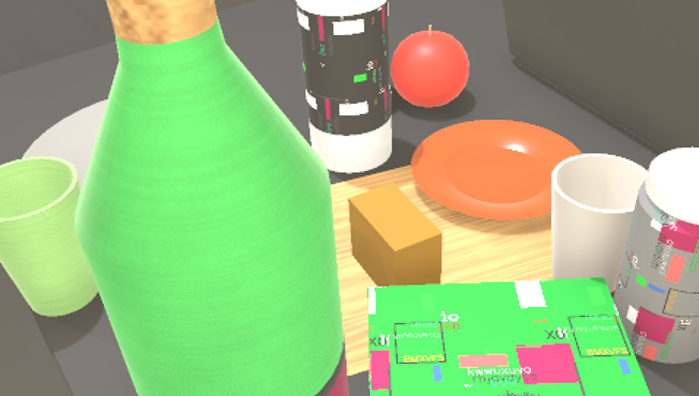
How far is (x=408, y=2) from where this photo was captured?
97.2 centimetres

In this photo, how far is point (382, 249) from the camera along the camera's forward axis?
509 millimetres

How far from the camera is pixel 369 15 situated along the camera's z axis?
0.581 m

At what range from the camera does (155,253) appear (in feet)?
0.719

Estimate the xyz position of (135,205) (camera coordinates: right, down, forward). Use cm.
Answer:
(-6.4, 0.2, 21.9)

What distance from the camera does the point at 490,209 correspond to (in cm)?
59.2

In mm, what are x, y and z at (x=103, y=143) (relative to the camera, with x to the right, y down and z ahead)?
(-76, -17, 225)

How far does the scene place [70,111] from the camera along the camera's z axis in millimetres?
784

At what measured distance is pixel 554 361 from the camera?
0.436m

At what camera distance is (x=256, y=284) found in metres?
0.228

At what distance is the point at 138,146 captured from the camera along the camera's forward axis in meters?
0.215
